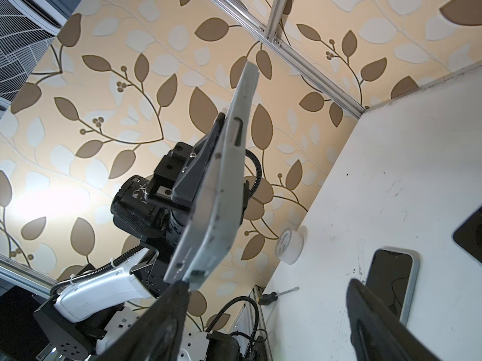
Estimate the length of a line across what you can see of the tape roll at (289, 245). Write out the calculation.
Real size ≈ 9.5 cm
Edges: (282, 261), (297, 231)
Apparent size = sqrt((297 - 282)^2 + (261 - 231)^2) = 34 px
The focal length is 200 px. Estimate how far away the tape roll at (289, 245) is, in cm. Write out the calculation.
Depth = focal length * real size / apparent size = 200 * 9.5 / 34 = 55.9 cm
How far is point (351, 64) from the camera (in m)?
0.623
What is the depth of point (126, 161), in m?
0.666
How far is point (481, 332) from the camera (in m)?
0.207
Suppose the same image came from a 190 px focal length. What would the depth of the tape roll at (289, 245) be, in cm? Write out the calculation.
Depth = focal length * real size / apparent size = 190 * 9.5 / 34 = 53.1 cm
